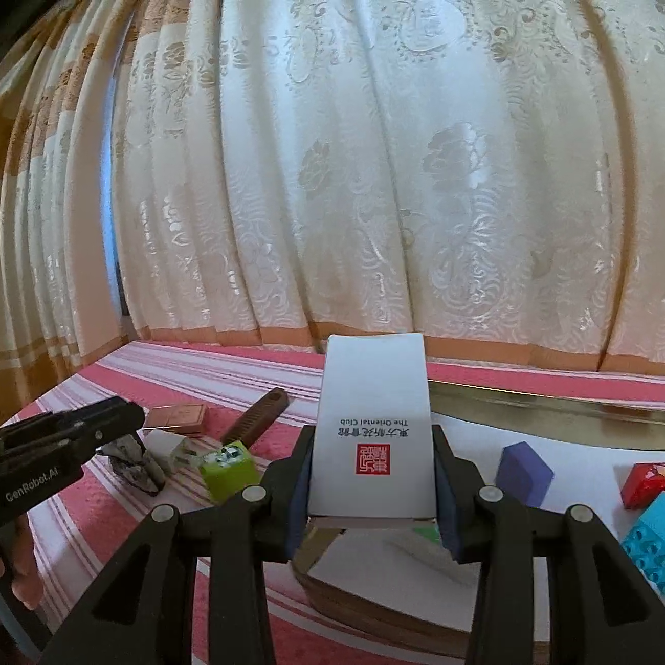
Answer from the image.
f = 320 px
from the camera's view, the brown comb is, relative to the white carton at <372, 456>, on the left.
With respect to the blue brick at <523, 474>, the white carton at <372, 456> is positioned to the left in the frame.
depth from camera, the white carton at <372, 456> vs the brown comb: closer
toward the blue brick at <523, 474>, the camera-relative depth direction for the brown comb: closer
